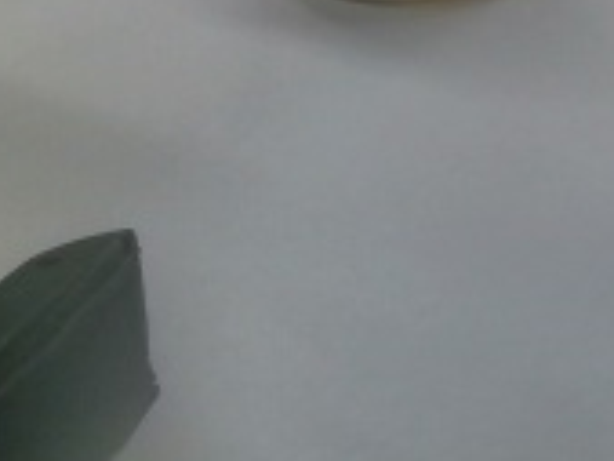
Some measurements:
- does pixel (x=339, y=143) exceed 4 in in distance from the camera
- Yep
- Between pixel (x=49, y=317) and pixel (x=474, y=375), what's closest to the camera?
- Pixel (x=49, y=317)
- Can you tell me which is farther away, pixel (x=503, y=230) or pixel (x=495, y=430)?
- Pixel (x=503, y=230)
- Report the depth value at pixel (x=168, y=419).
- 6.2 in
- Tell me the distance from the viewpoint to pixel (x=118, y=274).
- 3.4 in
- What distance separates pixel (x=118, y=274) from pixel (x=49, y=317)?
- 0.4 in
